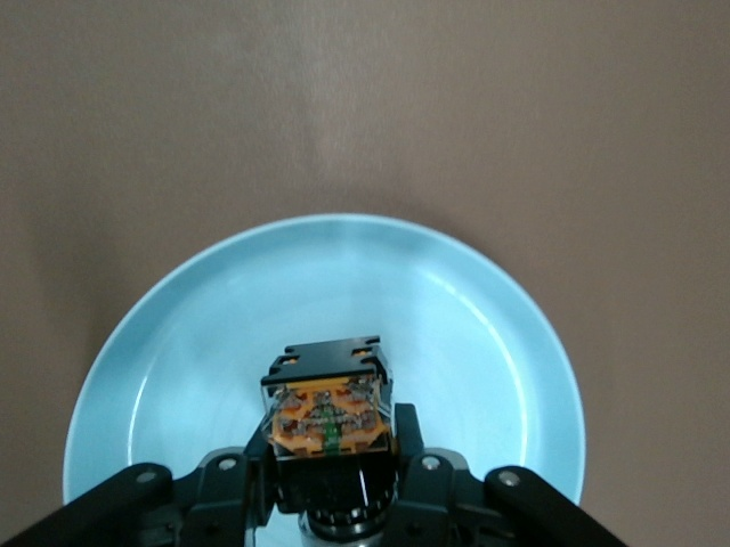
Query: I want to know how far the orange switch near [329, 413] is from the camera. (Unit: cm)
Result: 13.2
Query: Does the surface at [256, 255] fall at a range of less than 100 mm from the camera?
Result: No
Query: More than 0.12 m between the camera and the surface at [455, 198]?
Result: Yes
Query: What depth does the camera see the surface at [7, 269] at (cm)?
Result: 15.5
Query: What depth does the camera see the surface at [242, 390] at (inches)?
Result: 6.6
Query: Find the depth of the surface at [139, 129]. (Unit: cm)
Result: 15.7
